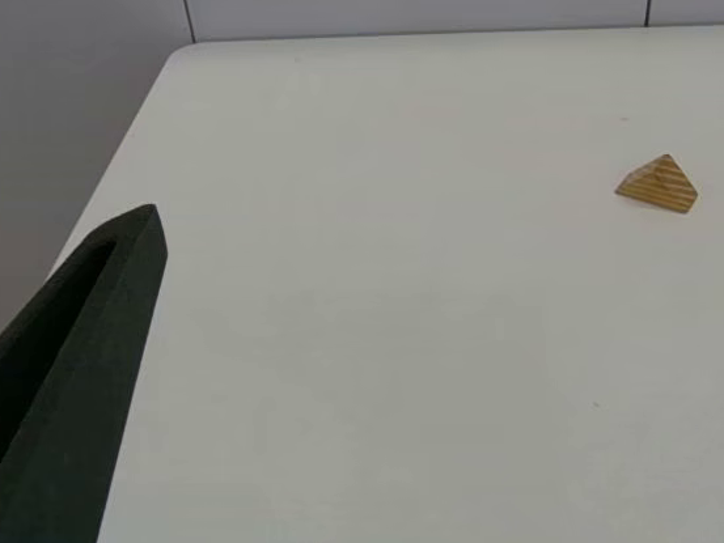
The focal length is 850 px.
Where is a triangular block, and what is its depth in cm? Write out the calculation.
Pixel: (661, 186)
Edges: (634, 171), (696, 190)
Size in the image = √((696 - 634)² + (190 - 171)²) = 65 px
Physical size ≈ 4.0 cm
Depth = focal length · physical size / size in the image = 850 · 4.0 / 65 = 52.3 cm
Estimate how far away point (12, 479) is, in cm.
7.5
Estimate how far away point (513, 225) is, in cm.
52.2
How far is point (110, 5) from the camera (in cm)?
70.8
